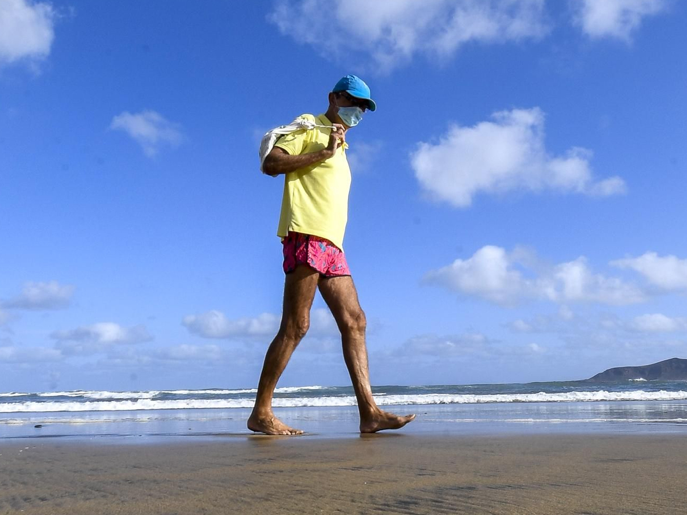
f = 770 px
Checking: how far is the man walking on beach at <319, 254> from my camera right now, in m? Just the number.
3.654

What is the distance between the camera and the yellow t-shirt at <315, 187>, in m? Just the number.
3.710

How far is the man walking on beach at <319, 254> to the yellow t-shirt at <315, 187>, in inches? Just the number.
13.0

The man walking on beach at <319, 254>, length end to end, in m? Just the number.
1.730

